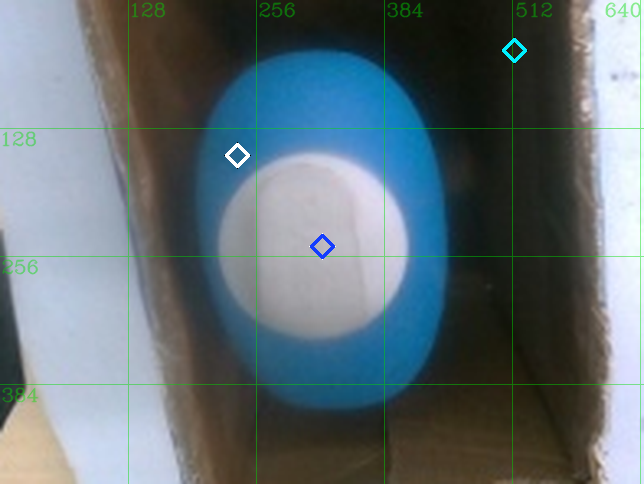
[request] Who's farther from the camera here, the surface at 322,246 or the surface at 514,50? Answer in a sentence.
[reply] In terms of distance to the camera, between the surface at 322,246 and the surface at 514,50 the larger belongs to the surface at 514,50.
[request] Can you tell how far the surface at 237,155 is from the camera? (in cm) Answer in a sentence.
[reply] Measured from the camera, the surface at 237,155 is 12.9 cm away.
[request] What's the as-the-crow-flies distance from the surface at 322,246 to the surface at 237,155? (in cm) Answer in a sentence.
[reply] The straight-line distance between the surface at 322,246 and the surface at 237,155 is 2.4 cm.
